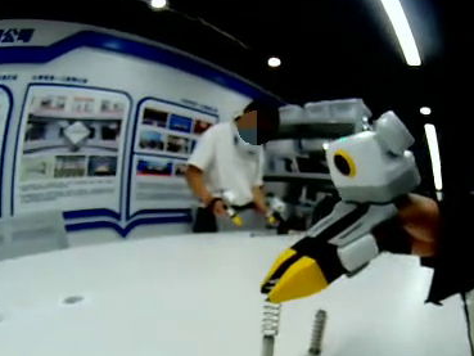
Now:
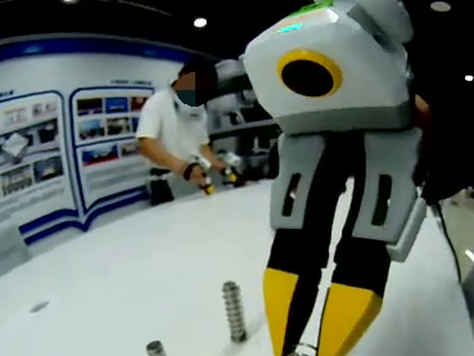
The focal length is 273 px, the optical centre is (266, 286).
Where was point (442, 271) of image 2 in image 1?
[460, 355]
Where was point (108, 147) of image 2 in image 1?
[164, 162]
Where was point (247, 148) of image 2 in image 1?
[295, 196]
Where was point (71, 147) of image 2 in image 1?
[129, 151]
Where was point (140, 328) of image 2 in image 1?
[173, 350]
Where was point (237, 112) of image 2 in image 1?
[292, 159]
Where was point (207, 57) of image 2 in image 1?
[274, 97]
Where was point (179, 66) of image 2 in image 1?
[246, 101]
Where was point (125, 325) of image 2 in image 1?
[158, 343]
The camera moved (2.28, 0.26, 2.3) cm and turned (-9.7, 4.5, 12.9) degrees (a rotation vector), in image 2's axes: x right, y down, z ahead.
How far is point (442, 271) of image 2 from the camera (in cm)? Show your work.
Match in image 1: (460, 355)
Lens distortion: too large to triangulate
Depth by eye ≈ 34.0 cm
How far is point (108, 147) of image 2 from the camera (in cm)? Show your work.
Match in image 1: (164, 162)
Lens distortion: too large to triangulate
Depth by eye ≈ 187.1 cm
